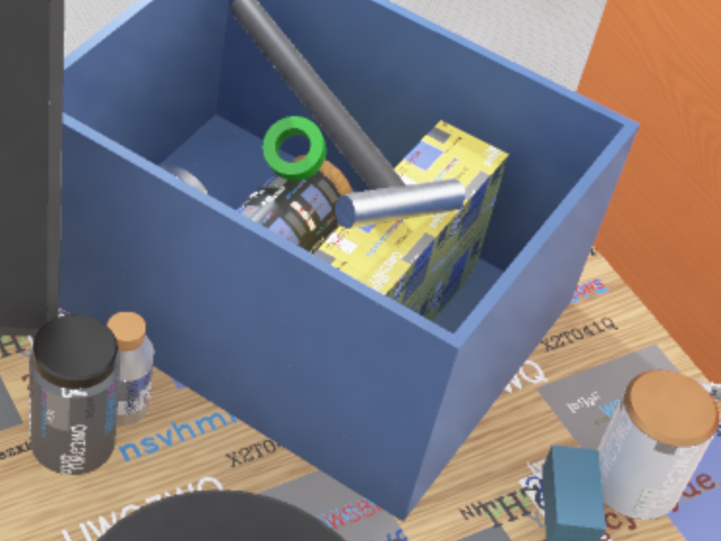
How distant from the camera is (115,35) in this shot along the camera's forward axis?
1282 millimetres

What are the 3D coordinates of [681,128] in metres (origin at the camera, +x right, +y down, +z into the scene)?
(0.365, -0.162, 1.846)

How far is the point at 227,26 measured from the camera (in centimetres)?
146.4

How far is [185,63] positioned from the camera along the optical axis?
142.6 cm

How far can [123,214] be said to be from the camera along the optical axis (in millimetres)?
1222

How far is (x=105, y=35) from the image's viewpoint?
4.166 ft

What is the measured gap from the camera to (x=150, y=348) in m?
1.244

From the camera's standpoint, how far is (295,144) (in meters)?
1.511

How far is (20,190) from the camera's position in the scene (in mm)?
1098

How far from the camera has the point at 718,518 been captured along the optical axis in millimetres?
1317

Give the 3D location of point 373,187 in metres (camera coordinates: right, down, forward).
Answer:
(0.010, -0.066, 1.258)
